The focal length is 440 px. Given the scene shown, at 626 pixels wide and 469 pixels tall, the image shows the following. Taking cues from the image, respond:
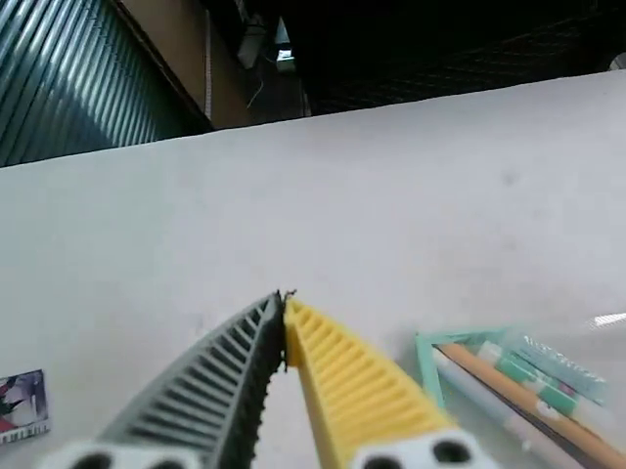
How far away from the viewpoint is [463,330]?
0.999 feet

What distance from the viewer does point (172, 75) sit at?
3.575 ft

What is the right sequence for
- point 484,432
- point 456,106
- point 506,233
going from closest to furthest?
1. point 484,432
2. point 506,233
3. point 456,106

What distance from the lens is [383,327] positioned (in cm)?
32.4

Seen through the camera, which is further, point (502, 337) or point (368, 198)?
point (368, 198)

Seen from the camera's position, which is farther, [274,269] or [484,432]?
[274,269]

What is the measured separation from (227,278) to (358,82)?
13.70 inches

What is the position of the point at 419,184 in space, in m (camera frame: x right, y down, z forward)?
(0.092, -0.046, 0.386)

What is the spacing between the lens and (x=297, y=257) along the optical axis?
368 mm

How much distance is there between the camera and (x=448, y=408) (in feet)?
0.946

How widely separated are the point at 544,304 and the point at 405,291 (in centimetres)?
9.6

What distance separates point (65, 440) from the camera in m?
0.320

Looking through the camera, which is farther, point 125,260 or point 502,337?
point 125,260

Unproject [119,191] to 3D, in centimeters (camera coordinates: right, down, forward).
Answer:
(-19.3, -4.4, 44.1)

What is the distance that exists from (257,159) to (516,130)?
0.791 feet

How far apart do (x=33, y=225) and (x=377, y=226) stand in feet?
1.104

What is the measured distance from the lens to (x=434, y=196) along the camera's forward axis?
1.235ft

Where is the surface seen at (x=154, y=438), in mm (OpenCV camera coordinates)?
(-30, 37, 82)

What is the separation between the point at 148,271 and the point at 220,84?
116.3cm

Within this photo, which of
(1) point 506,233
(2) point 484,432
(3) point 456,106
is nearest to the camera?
(2) point 484,432

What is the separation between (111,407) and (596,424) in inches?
12.82

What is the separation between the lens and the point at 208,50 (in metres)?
1.384

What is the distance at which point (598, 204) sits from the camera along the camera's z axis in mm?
347
